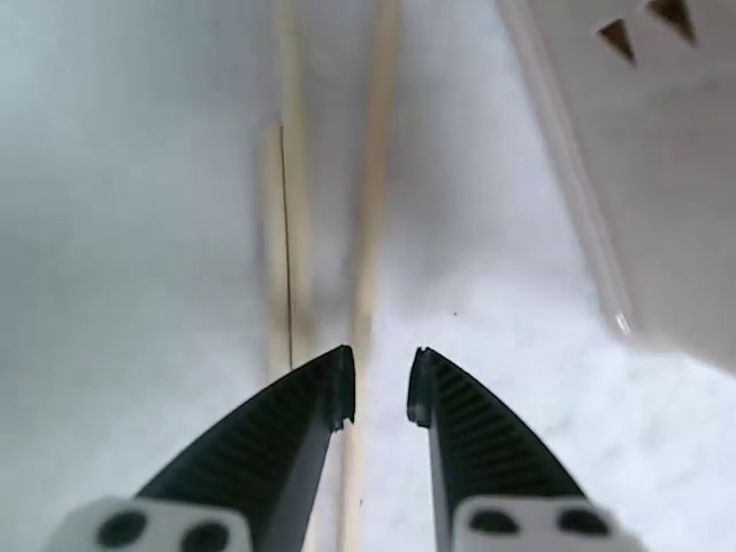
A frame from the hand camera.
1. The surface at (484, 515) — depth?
0.075m
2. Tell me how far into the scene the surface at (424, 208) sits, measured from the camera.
0.145m
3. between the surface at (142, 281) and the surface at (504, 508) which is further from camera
the surface at (142, 281)
